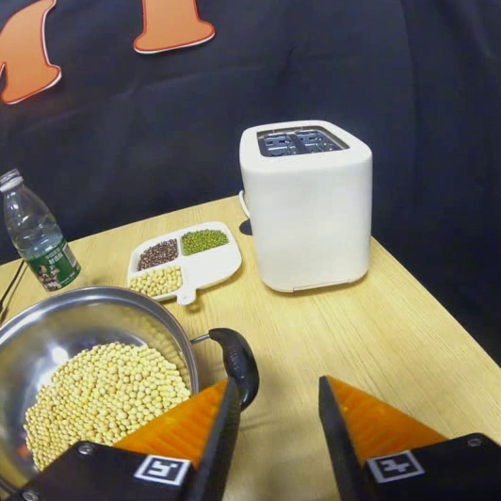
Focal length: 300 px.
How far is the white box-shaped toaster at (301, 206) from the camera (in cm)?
26.7
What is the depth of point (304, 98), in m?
0.56
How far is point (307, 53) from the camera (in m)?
0.50
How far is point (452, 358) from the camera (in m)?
0.21
